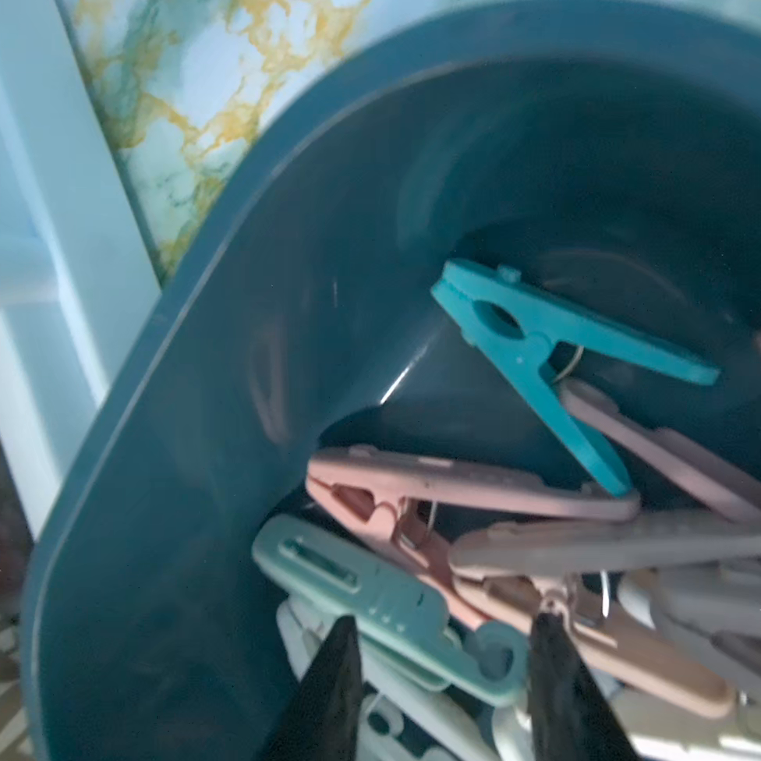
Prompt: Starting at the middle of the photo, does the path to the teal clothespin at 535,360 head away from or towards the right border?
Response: Towards.

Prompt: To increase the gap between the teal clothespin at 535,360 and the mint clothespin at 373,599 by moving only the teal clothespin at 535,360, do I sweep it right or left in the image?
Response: Right.

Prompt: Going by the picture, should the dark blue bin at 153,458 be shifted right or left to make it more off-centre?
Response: Left.

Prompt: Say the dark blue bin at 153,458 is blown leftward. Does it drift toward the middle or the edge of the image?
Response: The edge.

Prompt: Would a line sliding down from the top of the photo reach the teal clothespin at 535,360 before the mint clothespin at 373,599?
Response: Yes.

